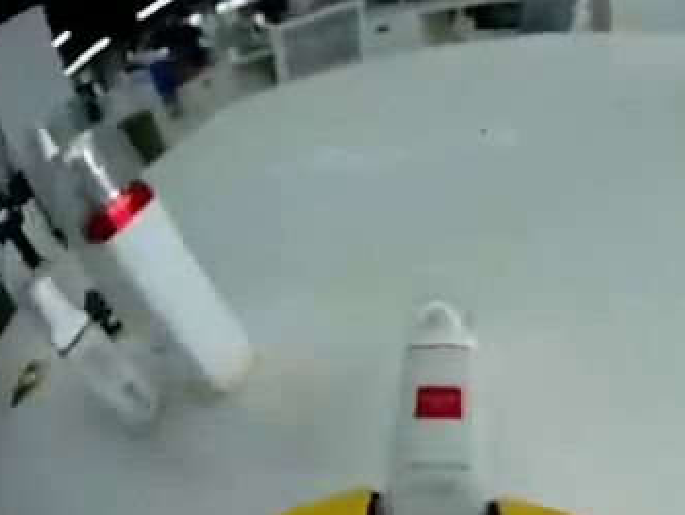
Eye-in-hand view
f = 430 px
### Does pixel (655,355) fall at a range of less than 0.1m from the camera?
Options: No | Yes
No

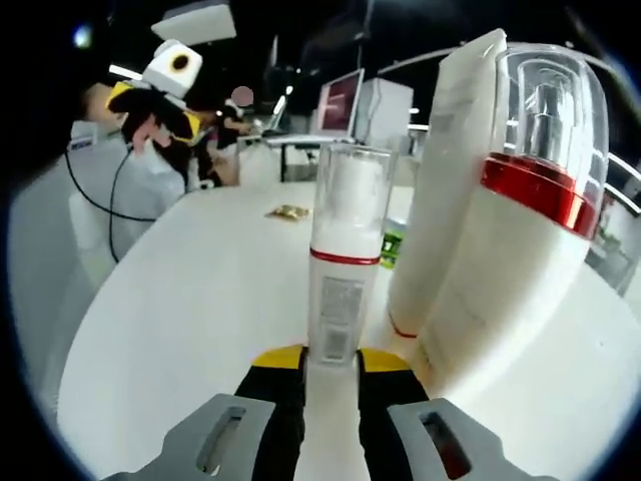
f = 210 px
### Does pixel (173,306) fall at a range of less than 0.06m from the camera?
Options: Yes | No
No

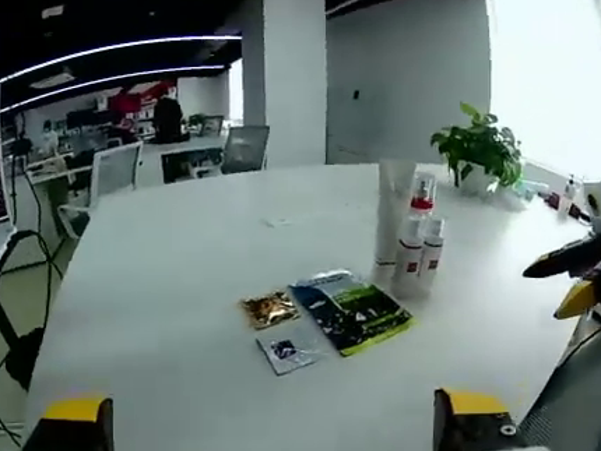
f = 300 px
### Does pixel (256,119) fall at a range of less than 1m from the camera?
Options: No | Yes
No

